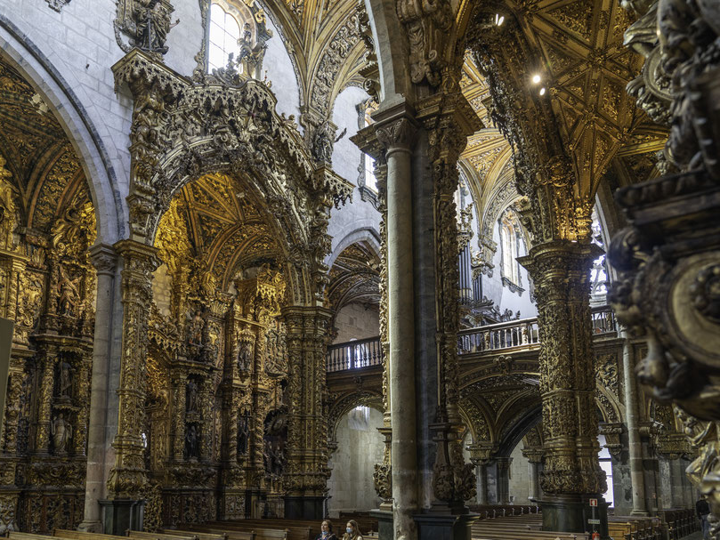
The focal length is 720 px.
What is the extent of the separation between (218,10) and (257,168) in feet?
14.2

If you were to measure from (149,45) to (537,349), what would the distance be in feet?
40.3

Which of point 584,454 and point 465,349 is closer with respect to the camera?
point 584,454

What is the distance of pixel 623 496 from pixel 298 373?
10855 mm

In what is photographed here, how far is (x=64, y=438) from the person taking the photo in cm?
1624

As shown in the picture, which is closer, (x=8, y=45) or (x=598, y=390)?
(x=8, y=45)

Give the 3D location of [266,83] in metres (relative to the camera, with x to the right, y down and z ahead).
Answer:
(-2.27, -4.53, 17.46)

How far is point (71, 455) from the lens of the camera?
642 inches

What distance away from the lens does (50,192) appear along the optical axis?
16881mm

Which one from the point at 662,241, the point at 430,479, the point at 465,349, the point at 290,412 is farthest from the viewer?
the point at 465,349

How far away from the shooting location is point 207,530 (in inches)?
583

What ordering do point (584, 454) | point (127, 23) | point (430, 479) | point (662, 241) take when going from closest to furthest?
1. point (662, 241)
2. point (430, 479)
3. point (584, 454)
4. point (127, 23)

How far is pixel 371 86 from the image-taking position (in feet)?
29.5

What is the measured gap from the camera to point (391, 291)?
795cm

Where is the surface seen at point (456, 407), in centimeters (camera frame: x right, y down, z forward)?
(100, 143, 749)

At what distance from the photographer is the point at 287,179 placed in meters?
17.8

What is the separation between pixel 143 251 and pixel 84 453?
19.5 feet

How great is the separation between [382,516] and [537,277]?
7.08m

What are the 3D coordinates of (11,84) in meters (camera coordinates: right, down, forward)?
(-6.84, -3.63, 14.07)

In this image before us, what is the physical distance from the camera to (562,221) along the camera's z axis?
44.3ft

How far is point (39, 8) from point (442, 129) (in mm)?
8690

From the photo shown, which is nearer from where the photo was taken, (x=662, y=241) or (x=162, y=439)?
(x=662, y=241)

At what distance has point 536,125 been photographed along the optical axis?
527 inches
